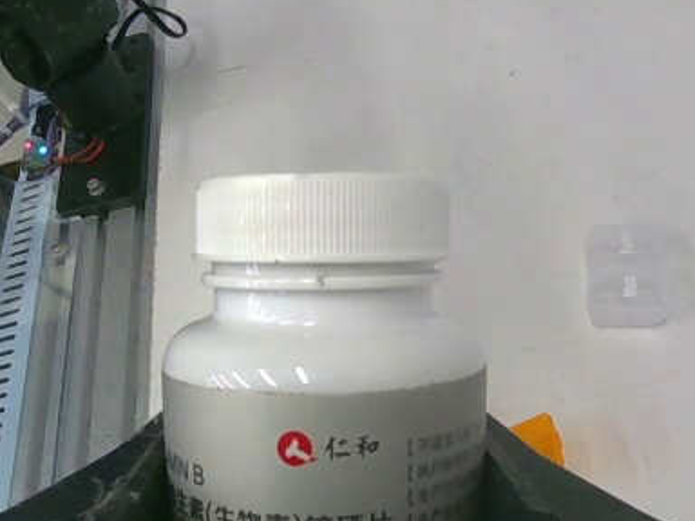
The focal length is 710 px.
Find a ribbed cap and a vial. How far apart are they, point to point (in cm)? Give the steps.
Ribbed cap: at (254, 217), depth ≈ 9.2 cm
Vial: at (326, 398), depth ≈ 8.9 cm
Gap across the image ≈ 2.5 cm
Depth gap = 9.2 - 8.9 = 0.3 cm
Distance = sqrt(gap across the image^2 + depth gap^2) = sqrt(2.5^2 + 0.3^2) = 2.5 cm
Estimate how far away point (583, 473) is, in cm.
35.4
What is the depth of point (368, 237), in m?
0.09
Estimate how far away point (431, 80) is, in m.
0.52
